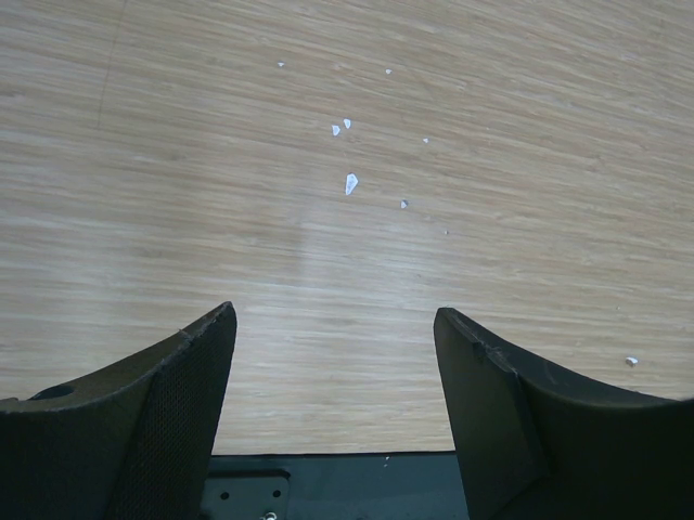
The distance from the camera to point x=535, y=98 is 0.360m.
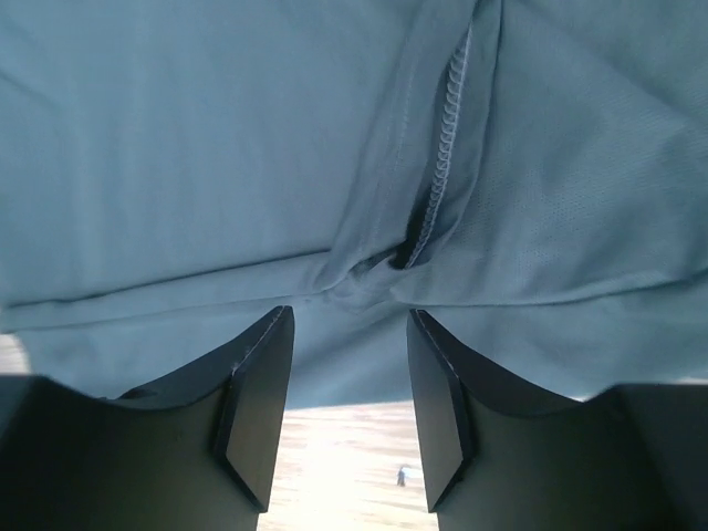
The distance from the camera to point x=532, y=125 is 0.169m.
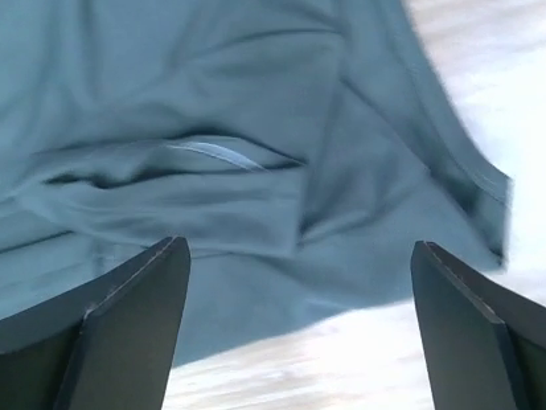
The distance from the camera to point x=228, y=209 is 0.281m.
